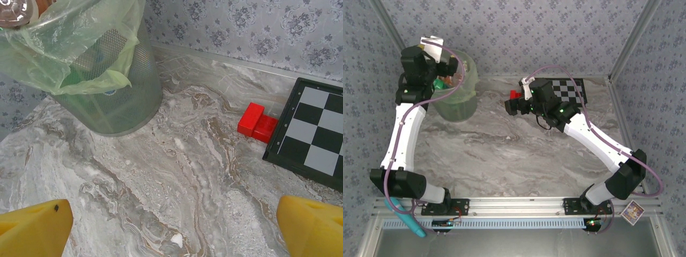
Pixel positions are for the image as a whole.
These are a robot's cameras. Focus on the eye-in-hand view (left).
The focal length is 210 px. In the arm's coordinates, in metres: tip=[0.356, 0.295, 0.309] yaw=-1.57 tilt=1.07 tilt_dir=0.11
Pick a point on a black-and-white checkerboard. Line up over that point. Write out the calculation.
Black-and-white checkerboard: at (316, 139)
Where the gripper would land: (211, 255)
Offset right in the image ≈ 0.193 m
Offset up in the image ≈ 0.157 m
Image right, in the arm's axes = (cos(yaw), sin(yaw)) = (cos(-1.57), sin(-1.57)) = (0.001, -1.000)
Image up, in the arm's axes = (-sin(yaw), cos(yaw)) = (1.000, 0.001)
Move = offset right × image right + offset up × image up = 0.193 × (0.001, -1.000) + 0.157 × (1.000, 0.001) = (0.157, -0.193) m
Goal = tip + move = (0.356, 0.295) + (0.157, -0.193) = (0.513, 0.102) m
Distance to move = √(0.157² + (-0.193)²) = 0.249 m
Lined up already (within 0.02 m)? 0.249 ≥ 0.02, so no
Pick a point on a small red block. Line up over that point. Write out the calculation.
Small red block: at (255, 121)
Where the gripper would land: (211, 255)
Offset right in the image ≈ 0.109 m
Offset up in the image ≈ 0.214 m
Image right, in the arm's axes = (cos(yaw), sin(yaw)) = (cos(-1.57), sin(-1.57)) = (0.001, -1.000)
Image up, in the arm's axes = (-sin(yaw), cos(yaw)) = (1.000, 0.001)
Move = offset right × image right + offset up × image up = 0.109 × (0.001, -1.000) + 0.214 × (1.000, 0.001) = (0.214, -0.109) m
Goal = tip + move = (0.356, 0.295) + (0.214, -0.109) = (0.570, 0.186) m
Distance to move = √(0.214² + (-0.109)²) = 0.240 m
Lined up already (within 0.02 m)? 0.240 ≥ 0.02, so no
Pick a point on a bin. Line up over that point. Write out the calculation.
Bin: at (108, 80)
Where the gripper would land: (211, 255)
Offset right in the image ≈ -0.121 m
Offset up in the image ≈ 0.221 m
Image right, in the arm's axes = (cos(yaw), sin(yaw)) = (cos(-1.57), sin(-1.57)) = (0.001, -1.000)
Image up, in the arm's axes = (-sin(yaw), cos(yaw)) = (1.000, 0.001)
Move = offset right × image right + offset up × image up = -0.121 × (0.001, -1.000) + 0.221 × (1.000, 0.001) = (0.221, 0.121) m
Goal = tip + move = (0.356, 0.295) + (0.221, 0.121) = (0.577, 0.416) m
Distance to move = √(0.221² + 0.121²) = 0.252 m
Lined up already (within 0.02 m)? 0.252 ≥ 0.02, so no
